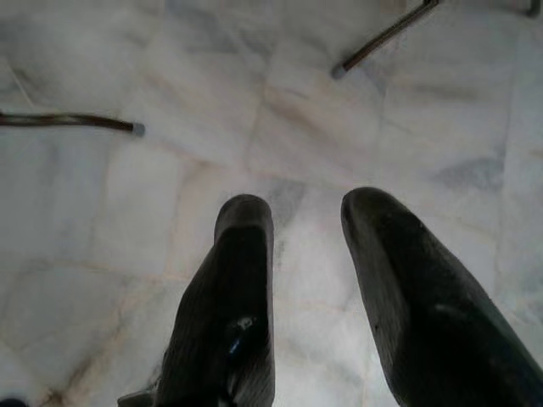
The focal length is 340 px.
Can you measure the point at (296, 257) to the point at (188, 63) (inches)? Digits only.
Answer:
20.4
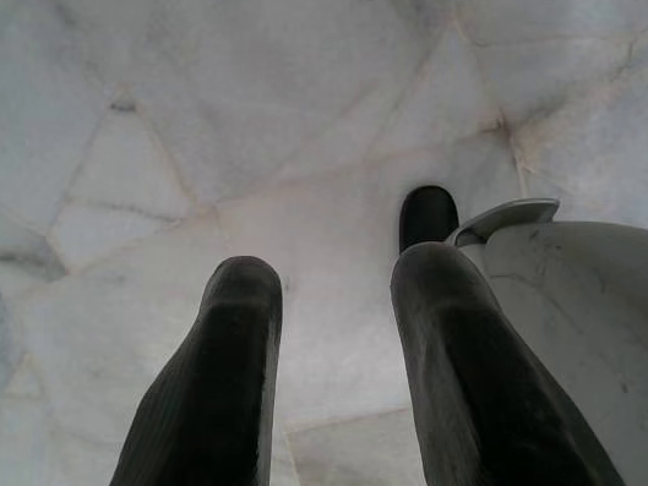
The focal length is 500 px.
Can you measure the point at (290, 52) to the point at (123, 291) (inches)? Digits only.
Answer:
14.5
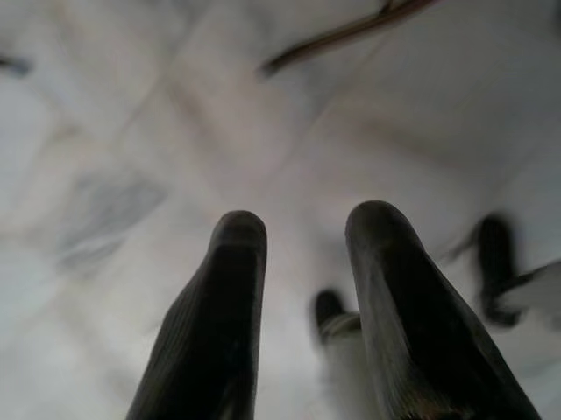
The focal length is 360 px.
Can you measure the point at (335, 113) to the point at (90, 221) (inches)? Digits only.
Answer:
19.4
